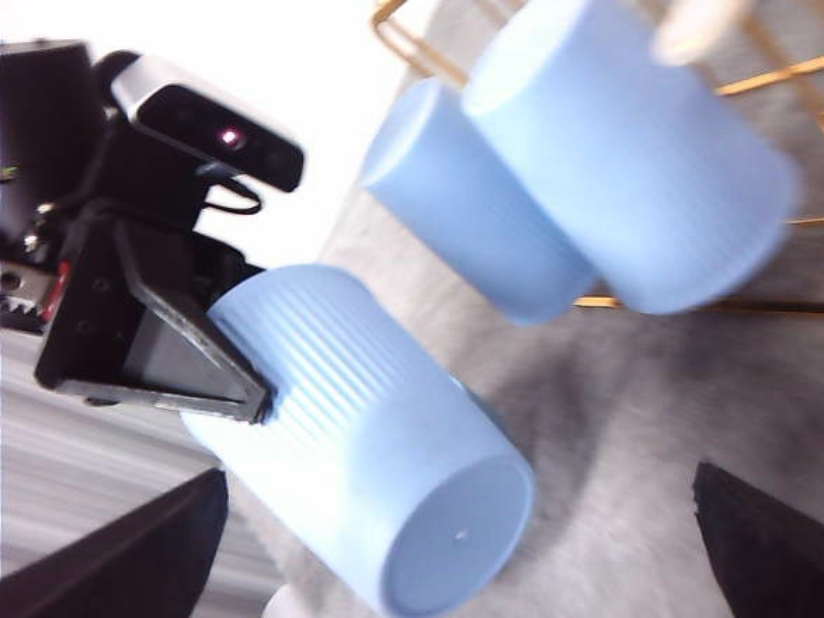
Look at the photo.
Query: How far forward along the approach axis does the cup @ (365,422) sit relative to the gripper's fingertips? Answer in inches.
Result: 3.3
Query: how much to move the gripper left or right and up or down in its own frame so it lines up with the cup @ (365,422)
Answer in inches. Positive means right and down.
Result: [-1.3, 1.3]
